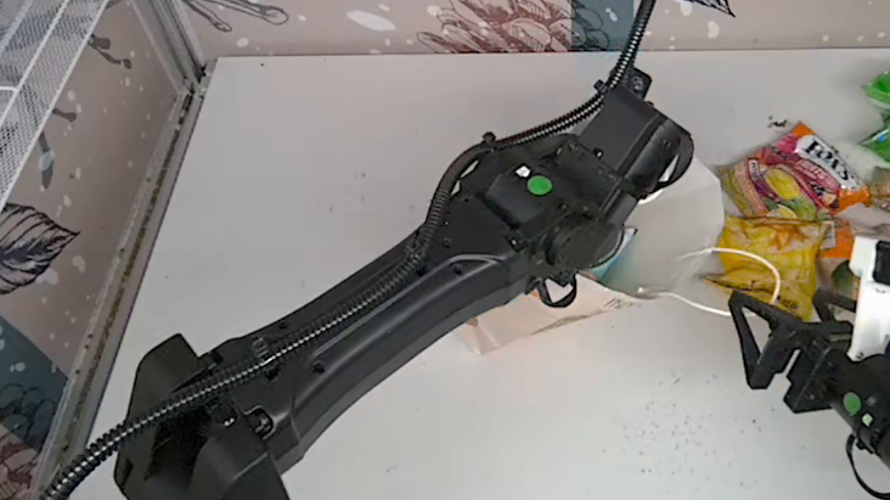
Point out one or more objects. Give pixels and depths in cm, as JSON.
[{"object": "Fox's fruits candy packet", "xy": [803, 173], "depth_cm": 106.2}]
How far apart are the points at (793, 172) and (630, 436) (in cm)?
37.7
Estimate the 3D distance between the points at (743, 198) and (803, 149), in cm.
10.9
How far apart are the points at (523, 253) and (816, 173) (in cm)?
62.3
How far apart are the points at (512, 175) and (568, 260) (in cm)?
6.4
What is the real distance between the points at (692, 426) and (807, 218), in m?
0.281
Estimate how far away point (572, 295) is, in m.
0.655
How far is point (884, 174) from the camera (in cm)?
107.1
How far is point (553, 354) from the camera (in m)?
0.954
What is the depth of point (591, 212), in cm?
55.4
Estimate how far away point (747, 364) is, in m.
0.680
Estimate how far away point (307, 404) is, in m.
0.447
